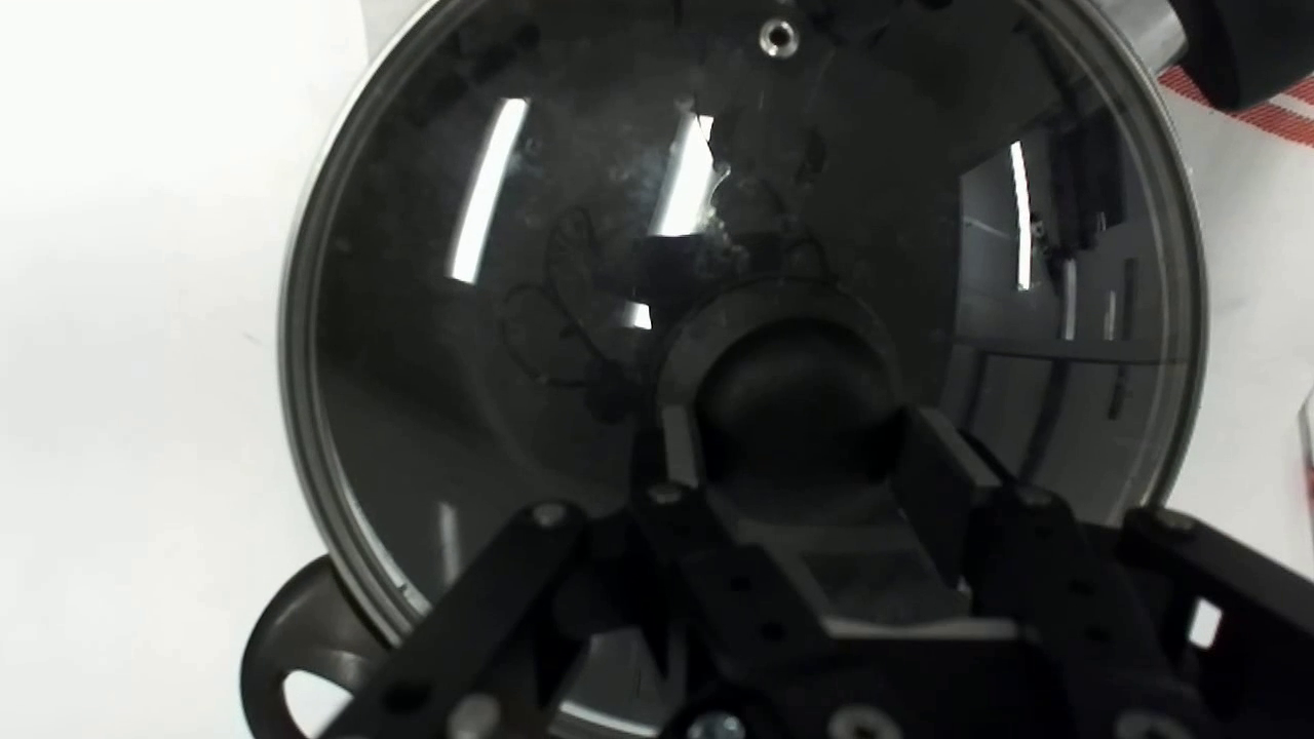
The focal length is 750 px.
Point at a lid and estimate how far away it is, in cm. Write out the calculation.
Pixel: (636, 178)
Endpoints: (284, 323), (1202, 295)
Apparent size = sqrt((1202 - 284)**2 + (323 - 295)**2) = 918 px
Real size ~ 25.7 cm
Depth = focal length * real size / apparent size = 750 * 25.7 / 918 = 21.0 cm
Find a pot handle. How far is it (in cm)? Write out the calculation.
Pixel: (312, 637)
Endpoints: (243, 705), (354, 608)
Apparent size = sqrt((354 - 243)**2 + (705 - 608)**2) = 147 px
Real size ~ 4.6 cm
Depth = focal length * real size / apparent size = 750 * 4.6 / 147 = 23.5 cm
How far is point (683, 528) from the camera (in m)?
0.117
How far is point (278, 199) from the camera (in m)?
0.292
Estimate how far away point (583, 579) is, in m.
0.112
